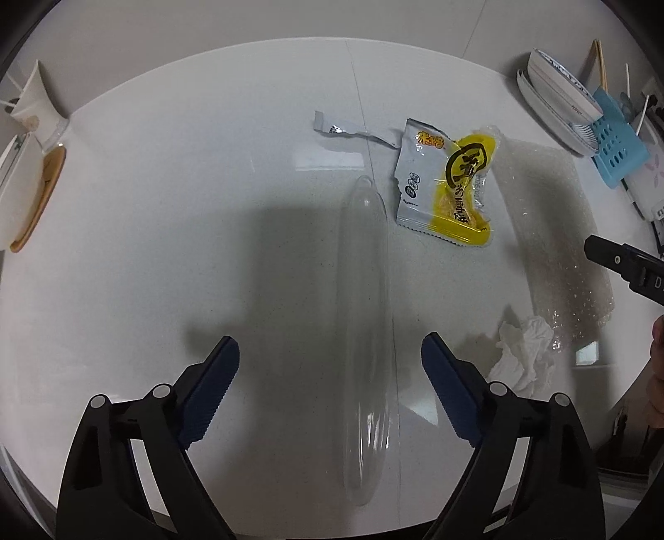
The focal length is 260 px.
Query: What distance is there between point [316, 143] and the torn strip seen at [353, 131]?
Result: 3.1 centimetres
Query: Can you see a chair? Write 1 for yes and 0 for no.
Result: 0
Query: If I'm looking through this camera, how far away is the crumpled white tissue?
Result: 11.9 centimetres
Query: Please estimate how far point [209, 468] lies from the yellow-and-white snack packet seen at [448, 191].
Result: 25.6 centimetres
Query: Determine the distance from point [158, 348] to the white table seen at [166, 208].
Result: 10.5 centimetres
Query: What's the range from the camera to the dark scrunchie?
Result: I don't see a dark scrunchie.
